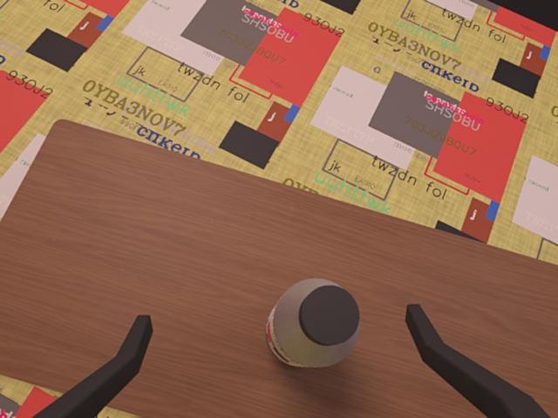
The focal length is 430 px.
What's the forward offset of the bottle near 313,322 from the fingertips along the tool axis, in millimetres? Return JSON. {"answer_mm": 36}
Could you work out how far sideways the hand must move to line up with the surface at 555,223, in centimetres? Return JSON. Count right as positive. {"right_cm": 25.7}
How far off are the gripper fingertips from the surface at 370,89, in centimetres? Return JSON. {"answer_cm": 31.4}
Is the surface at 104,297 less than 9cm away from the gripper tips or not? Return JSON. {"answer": false}
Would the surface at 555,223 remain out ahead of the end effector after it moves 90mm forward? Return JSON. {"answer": true}
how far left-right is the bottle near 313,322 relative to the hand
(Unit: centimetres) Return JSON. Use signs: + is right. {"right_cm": 1.8}
